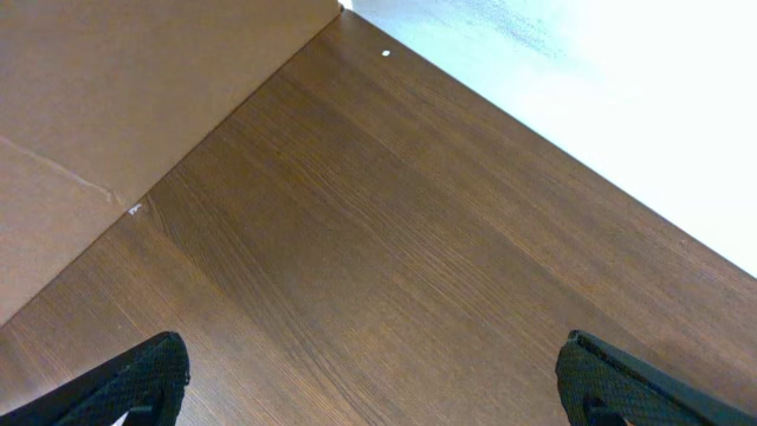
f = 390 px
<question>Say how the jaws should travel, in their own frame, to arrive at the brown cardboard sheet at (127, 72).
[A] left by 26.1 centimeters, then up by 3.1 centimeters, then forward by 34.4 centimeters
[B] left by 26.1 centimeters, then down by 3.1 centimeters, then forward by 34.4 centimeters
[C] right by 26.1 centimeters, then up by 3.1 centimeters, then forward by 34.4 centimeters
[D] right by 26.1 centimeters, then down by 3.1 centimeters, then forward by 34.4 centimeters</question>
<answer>[A]</answer>
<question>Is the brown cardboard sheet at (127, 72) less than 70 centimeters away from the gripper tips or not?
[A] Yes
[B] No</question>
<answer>[A]</answer>
